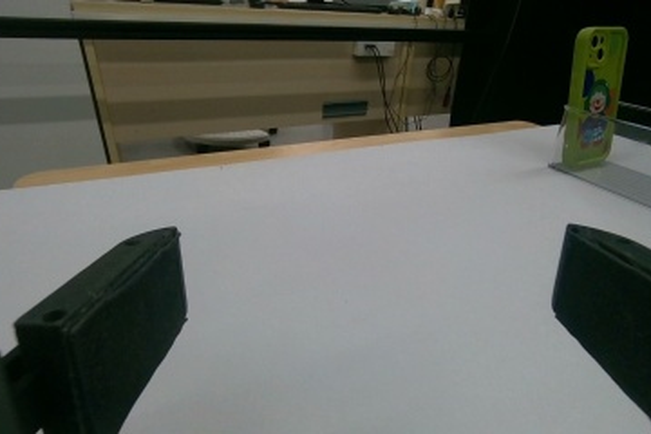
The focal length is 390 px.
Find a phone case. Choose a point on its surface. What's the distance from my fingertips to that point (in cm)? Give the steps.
Where the fingertips would meet: pixel (364, 239), depth: about 11.2 cm
Phone case: pixel (599, 40), depth: about 41.4 cm
Ahead = object depth - fingertip depth = 41.4 - 11.2 = 30.2 cm
Right of the fingertips: about 28.0 cm
Down from the fingertips: about -19.4 cm
Straight-line distance = sqrt(ahead^2 + right^2 + down^2) = sqrt(30.2^2 + 28.0^2 + (-19.4)^2) = 45.5 cm
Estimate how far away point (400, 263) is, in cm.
27.8
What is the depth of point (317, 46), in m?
1.458
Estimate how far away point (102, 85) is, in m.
1.225
